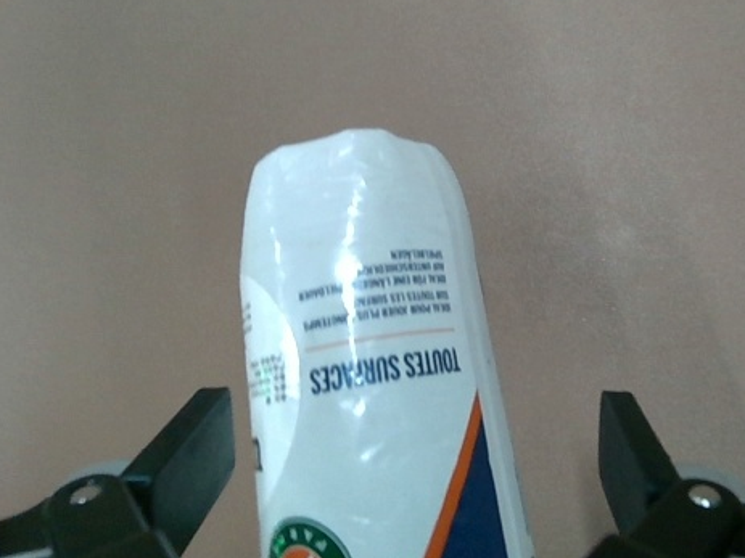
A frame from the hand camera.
gripper-frame up/down to the tennis ball can @ (370,346) (millimeters):
26 up
end effector lateral offset to the tennis ball can @ (370,346) (millimeters):
10 to the left
